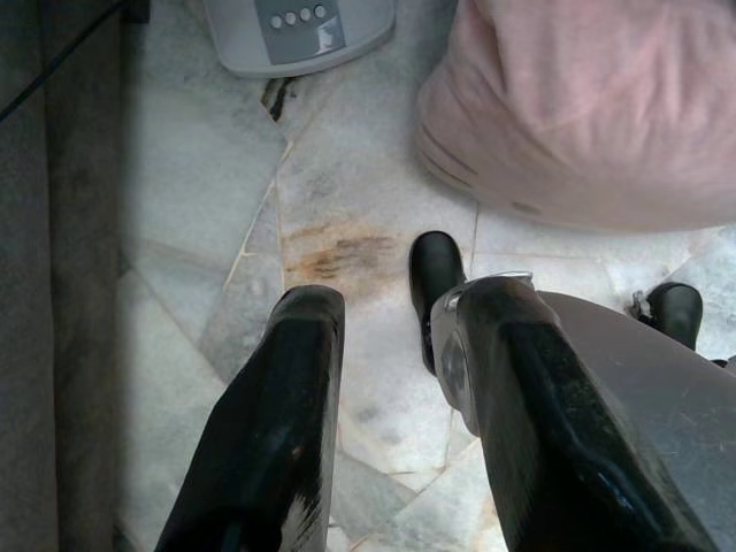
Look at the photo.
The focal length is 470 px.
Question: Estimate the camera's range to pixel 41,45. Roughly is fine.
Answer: Approx. 37cm

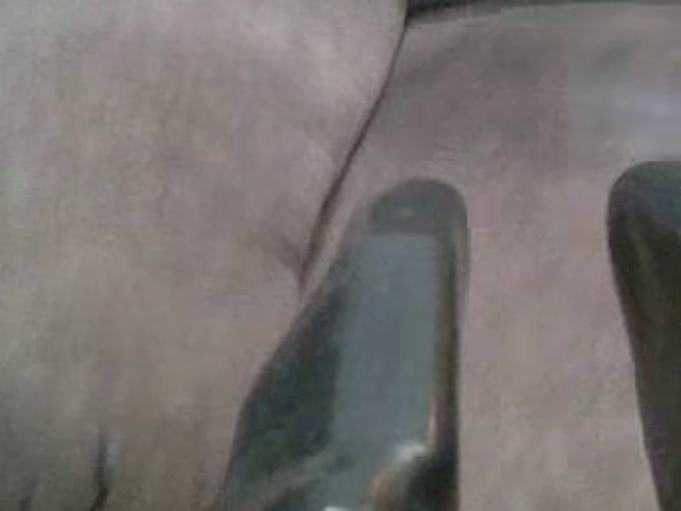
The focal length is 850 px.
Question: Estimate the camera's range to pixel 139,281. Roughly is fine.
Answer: Approx. 32cm

